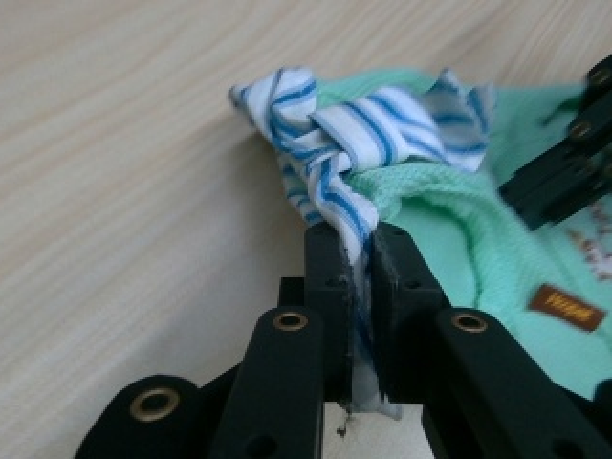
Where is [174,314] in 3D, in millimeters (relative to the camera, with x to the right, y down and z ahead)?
(-47, 31, 152)

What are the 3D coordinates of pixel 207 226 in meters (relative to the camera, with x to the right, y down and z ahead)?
(-0.040, -0.001, 0.170)

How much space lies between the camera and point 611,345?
0.161 meters

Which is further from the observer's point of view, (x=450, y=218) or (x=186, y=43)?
(x=186, y=43)

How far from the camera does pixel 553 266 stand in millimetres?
168

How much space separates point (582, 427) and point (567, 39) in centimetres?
30.6

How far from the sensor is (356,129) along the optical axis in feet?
0.413

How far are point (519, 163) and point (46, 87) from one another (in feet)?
0.725

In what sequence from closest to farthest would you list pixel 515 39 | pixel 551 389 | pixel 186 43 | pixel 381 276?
1. pixel 551 389
2. pixel 381 276
3. pixel 186 43
4. pixel 515 39

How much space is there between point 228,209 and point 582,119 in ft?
0.482

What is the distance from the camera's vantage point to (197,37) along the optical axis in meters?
0.221

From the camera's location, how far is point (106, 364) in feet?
0.462

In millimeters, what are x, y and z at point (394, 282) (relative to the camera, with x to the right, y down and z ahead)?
(17, 10, 79)

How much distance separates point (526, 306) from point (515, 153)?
76 mm

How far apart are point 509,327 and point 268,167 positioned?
120 mm

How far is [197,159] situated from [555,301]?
0.159 m

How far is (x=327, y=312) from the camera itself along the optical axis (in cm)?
7.8

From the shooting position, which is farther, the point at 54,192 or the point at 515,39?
the point at 515,39

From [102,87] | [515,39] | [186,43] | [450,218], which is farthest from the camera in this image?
[515,39]

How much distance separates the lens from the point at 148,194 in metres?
0.173

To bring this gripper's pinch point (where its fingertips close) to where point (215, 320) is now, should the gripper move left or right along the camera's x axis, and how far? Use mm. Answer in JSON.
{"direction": "left", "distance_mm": 46}

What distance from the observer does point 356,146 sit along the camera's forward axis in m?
0.123

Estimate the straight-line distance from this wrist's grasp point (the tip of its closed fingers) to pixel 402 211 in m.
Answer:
0.043

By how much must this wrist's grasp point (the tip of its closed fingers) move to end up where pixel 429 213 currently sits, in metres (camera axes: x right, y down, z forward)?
(0.032, -0.013, 0.038)

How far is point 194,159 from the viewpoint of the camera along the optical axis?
184mm

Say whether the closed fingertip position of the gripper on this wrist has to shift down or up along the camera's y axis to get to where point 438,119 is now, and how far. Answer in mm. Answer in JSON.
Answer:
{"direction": "up", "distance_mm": 47}

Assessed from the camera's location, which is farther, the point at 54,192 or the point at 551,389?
the point at 54,192
